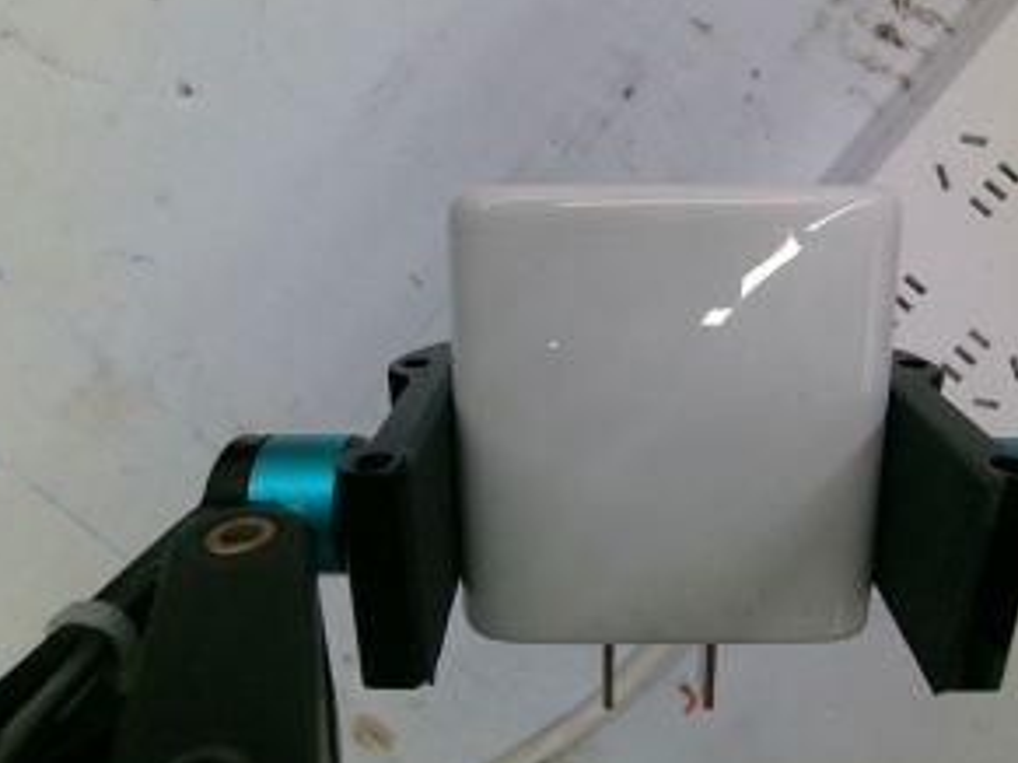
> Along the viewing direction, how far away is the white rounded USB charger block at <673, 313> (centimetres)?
8.3
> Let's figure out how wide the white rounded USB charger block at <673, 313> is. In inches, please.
1.9
